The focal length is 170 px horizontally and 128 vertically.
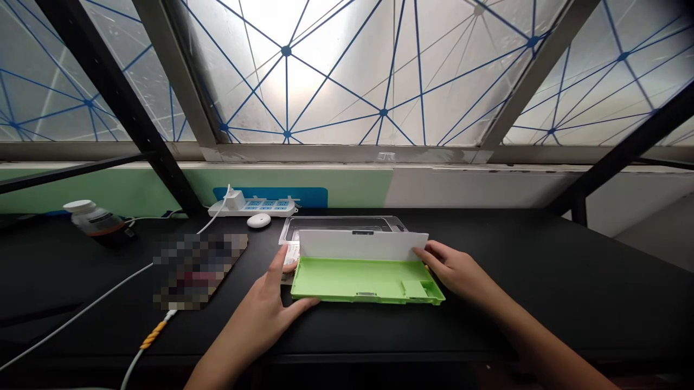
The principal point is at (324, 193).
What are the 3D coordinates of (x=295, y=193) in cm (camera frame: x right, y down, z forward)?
(-9.0, 0.0, 53.6)

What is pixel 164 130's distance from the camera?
1.669ft

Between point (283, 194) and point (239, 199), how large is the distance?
0.125 meters

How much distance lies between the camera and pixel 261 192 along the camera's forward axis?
1.730 feet

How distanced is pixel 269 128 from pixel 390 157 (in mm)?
354

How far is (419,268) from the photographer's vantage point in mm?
303

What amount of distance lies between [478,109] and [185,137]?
2.772 ft

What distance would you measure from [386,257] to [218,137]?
1.900ft

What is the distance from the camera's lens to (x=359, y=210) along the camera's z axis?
0.603 meters

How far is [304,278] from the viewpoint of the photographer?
287 mm

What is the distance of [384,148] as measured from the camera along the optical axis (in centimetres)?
51.6

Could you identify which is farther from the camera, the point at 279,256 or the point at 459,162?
the point at 459,162

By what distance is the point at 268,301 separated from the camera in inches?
8.73

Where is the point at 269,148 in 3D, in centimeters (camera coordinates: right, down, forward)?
(-16.3, -17.6, 50.8)

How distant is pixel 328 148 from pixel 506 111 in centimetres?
48.5

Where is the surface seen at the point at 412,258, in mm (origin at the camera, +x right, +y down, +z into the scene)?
(161, 159, 314)

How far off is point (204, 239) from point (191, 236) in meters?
0.039

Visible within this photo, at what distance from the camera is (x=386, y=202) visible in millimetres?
555

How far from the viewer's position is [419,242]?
0.304 m
